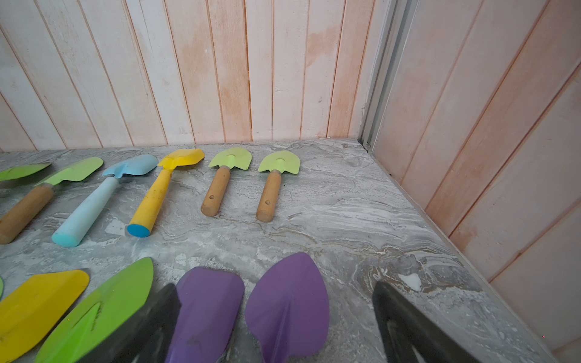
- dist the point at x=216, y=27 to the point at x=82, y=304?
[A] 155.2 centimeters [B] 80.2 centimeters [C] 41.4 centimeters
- C
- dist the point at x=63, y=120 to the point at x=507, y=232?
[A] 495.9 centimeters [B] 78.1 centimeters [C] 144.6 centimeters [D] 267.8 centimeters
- B
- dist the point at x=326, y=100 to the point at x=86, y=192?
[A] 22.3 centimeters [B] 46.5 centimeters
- B
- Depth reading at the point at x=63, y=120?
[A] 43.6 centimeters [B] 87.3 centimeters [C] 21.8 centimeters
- A
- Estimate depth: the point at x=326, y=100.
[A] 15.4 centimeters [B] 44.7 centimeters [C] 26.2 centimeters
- B
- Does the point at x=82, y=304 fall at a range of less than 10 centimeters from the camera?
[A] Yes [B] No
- B
